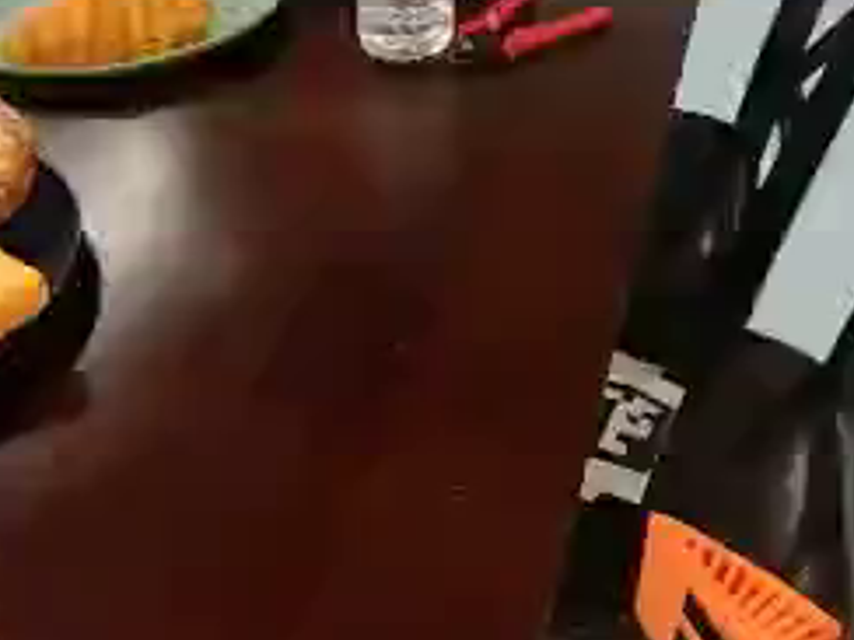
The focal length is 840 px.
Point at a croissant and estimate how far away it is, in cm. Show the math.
Pixel: (103, 19)
Edge pixels: (15, 24), (208, 24)
Span in the image = 208 - 15 = 193 px
Actual span ~ 12.7 cm
Depth = focal length * actual span / span in the image = 840 * 12.7 / 193 = 55.3 cm
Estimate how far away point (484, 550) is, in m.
0.277
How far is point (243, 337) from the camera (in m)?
0.364
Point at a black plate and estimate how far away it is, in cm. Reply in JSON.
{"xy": [40, 236], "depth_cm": 42.5}
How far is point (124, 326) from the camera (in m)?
0.377
